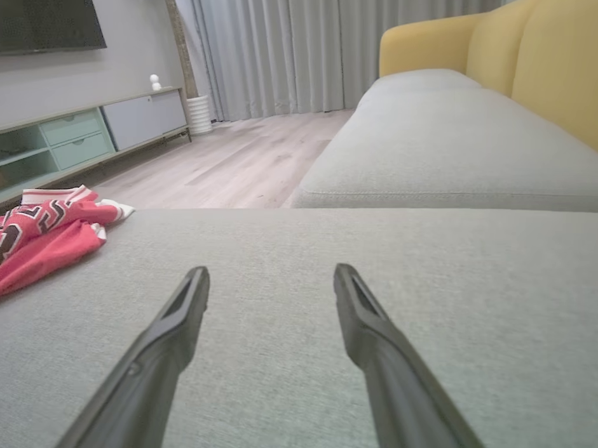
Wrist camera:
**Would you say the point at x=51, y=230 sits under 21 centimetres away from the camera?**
Nope.

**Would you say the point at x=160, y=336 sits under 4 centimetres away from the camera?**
Nope.

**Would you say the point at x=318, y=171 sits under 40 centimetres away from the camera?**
Nope.

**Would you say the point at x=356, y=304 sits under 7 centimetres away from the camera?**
Nope.

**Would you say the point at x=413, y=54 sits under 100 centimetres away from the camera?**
Nope.

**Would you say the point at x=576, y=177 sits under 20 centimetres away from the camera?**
Nope.

